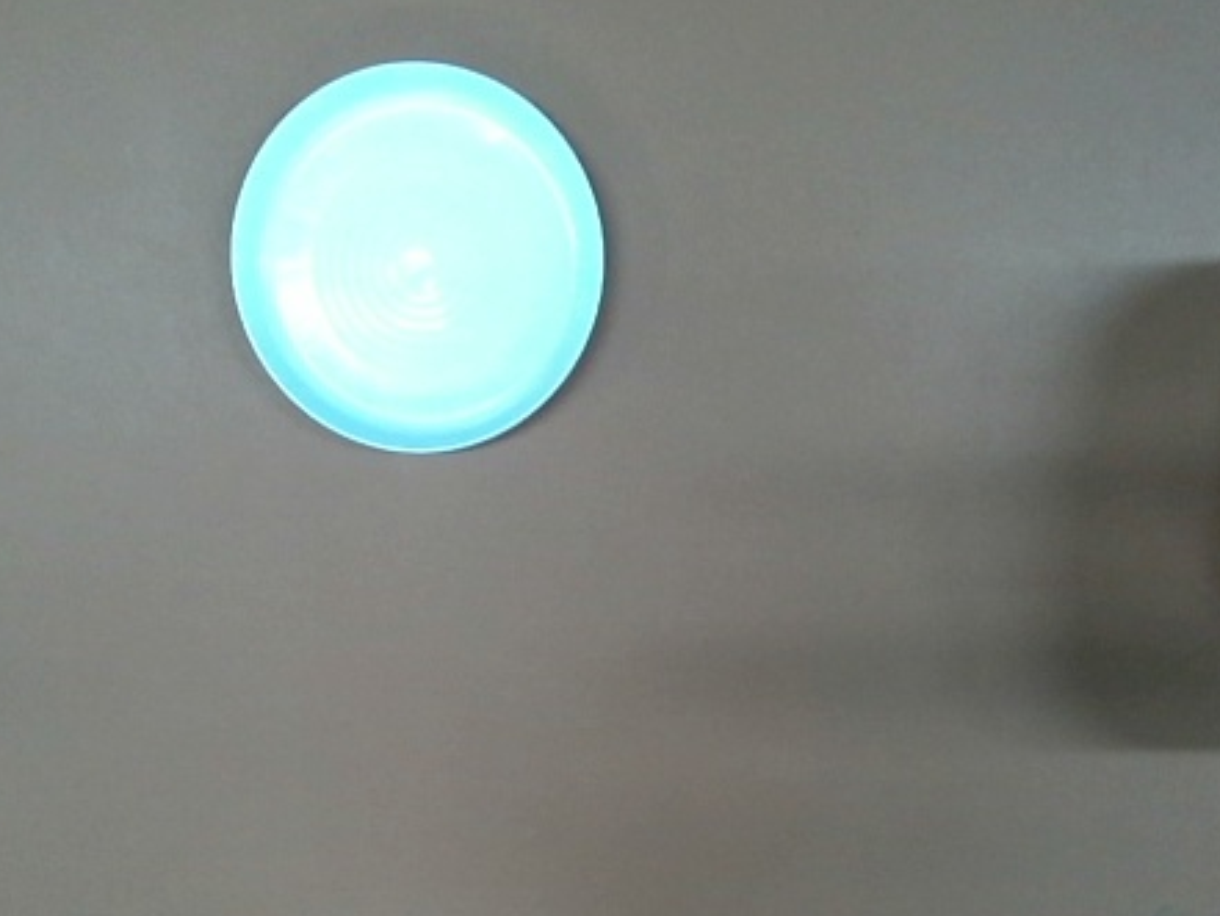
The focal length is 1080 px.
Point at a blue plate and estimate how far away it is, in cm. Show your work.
Location: (416, 233)
Opposite edges: (417, 65), (417, 452)
Apparent size = 452 − 65 = 387 px
Actual size ≈ 18.5 cm
Depth = focal length × actual size / apparent size = 1080 × 18.5 / 387 = 51.6 cm
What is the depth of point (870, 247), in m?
0.535
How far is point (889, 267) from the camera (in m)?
0.537
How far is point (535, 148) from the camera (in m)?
0.521
